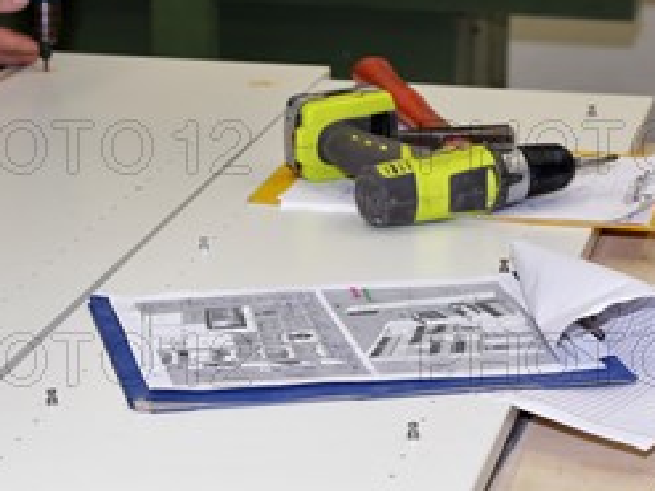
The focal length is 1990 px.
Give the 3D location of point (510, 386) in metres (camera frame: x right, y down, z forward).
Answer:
(0.14, 0.11, 1.51)

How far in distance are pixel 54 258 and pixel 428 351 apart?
40cm

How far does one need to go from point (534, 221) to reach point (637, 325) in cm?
29

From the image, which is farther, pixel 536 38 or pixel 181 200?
pixel 536 38

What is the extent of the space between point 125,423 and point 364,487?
198 mm

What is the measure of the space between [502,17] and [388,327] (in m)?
1.64

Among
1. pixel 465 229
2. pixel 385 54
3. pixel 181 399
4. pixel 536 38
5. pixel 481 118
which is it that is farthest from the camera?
pixel 536 38

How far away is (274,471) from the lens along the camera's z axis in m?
1.37

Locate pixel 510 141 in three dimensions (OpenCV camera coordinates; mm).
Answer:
(183, -104, 2018)

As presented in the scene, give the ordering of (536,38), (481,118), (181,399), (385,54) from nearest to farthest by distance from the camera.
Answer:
1. (181,399)
2. (481,118)
3. (385,54)
4. (536,38)

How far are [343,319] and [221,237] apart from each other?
0.26 metres

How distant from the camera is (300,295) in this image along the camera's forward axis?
1.68 meters

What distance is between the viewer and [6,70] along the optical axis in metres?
2.39

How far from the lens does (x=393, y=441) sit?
4.65ft

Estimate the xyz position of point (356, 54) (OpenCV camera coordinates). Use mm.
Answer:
(45, -293, 3068)

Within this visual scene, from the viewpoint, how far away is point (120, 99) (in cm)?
230

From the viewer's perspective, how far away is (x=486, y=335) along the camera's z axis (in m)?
1.59

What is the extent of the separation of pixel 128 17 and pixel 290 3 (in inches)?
10.7

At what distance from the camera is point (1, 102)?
89.4 inches

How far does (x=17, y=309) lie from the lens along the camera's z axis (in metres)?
1.66

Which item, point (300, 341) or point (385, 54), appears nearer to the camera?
point (300, 341)

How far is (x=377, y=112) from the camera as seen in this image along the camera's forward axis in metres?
2.02
